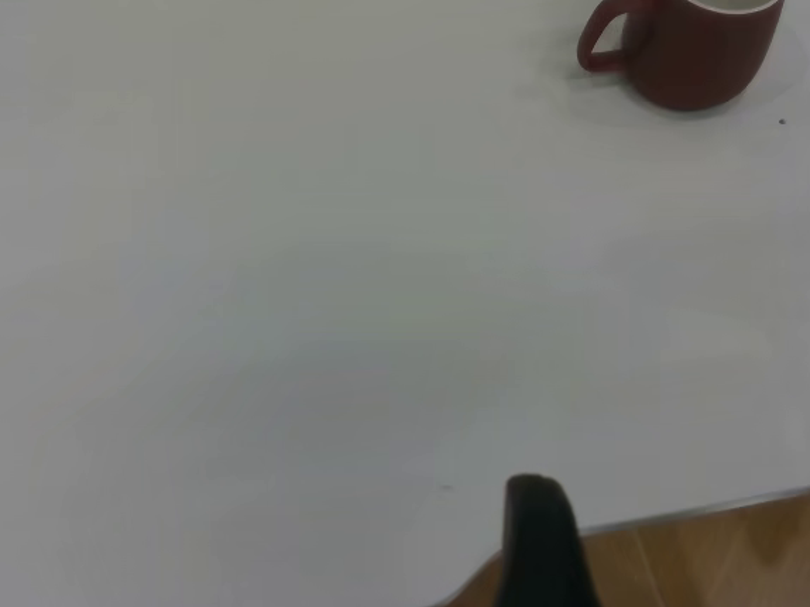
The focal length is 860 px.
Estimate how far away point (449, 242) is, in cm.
54.9
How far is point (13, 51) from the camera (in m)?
0.61
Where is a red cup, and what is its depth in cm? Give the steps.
Position in the image: (694, 44)
Edges: (577, 49), (768, 49)
Span in the image = 768 - 577 = 191 px
True span: about 11.8 cm
Depth = focal length * true span / span in the image = 860 * 11.8 / 191 = 53.1 cm
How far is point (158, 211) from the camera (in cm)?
55.9
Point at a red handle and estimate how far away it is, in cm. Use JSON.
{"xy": [591, 34], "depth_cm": 57.0}
